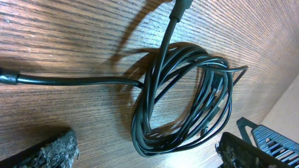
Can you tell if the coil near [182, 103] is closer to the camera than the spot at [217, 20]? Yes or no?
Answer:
No
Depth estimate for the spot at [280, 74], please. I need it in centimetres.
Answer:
I'd estimate 39.9 cm.
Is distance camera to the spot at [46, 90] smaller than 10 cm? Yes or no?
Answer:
Yes
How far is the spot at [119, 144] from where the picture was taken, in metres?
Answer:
Depth: 0.132 m.
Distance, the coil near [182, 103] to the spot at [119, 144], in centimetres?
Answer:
Somewhere around 7.5 cm.
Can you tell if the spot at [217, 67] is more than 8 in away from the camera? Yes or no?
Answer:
No
